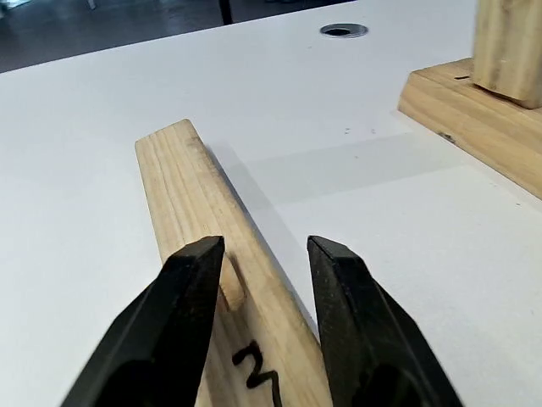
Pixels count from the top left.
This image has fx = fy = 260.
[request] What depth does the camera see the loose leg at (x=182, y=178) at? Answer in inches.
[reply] It's roughly 6.3 inches from the lens.
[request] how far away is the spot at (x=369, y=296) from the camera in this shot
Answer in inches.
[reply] I'd estimate 2.5 inches.
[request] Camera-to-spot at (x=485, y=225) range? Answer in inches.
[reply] 5.9 inches from the camera.
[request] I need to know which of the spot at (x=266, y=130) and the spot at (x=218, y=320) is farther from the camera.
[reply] The spot at (x=266, y=130) is the farther one.
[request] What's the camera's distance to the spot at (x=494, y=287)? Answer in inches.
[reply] The camera is 4.9 inches from the spot at (x=494, y=287).
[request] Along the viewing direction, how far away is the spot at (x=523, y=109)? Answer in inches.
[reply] About 6.7 inches from the camera.
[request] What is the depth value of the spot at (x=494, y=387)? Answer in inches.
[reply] Around 3.9 inches.
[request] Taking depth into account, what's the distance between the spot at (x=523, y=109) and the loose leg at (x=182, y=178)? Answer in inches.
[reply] 9.0 inches
